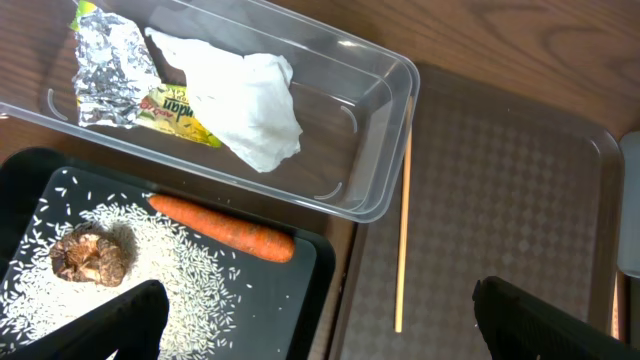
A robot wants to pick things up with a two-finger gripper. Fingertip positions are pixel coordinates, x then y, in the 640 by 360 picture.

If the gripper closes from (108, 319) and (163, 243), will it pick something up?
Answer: No

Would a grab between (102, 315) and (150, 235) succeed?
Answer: No

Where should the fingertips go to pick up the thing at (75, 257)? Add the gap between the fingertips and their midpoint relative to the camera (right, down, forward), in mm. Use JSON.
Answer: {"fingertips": [[88, 292], [106, 219]], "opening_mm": 63, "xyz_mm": [-193, 64, 276]}

